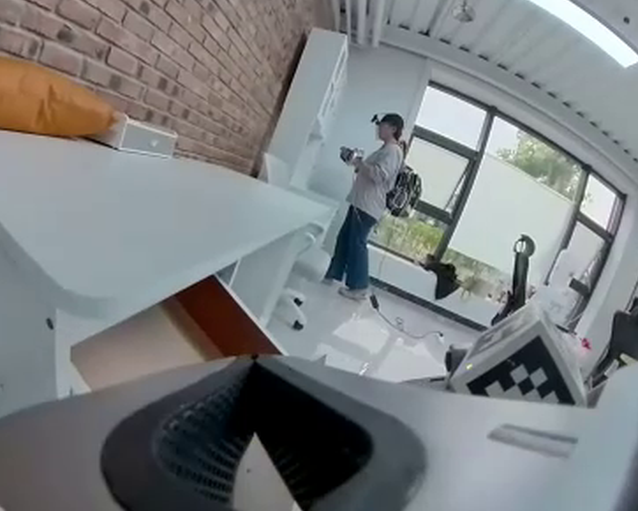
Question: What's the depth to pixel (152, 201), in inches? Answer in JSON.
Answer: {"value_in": 9.5}

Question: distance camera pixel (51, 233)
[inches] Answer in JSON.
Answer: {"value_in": 4.0}

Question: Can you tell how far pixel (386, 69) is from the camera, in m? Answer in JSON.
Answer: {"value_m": 2.741}

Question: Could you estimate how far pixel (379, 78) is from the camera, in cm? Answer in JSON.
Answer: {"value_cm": 276.8}

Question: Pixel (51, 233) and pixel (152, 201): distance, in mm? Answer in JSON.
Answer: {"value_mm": 151}

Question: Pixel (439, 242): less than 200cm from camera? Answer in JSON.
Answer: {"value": false}

